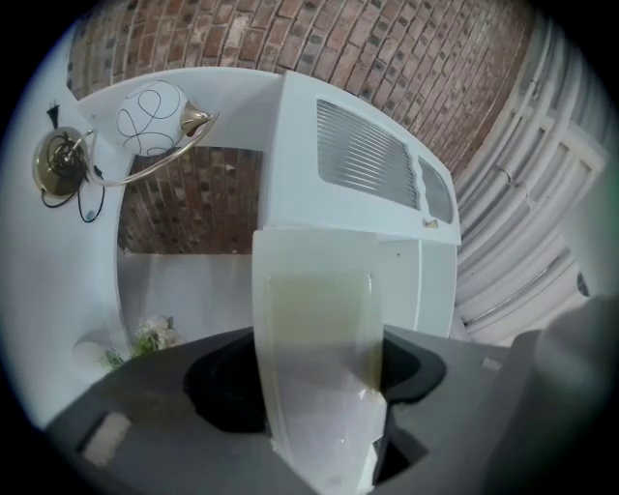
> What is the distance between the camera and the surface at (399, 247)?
31.6 centimeters.
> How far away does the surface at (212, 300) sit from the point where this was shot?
61.7 centimeters.
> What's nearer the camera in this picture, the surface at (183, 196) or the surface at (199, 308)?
The surface at (183, 196).
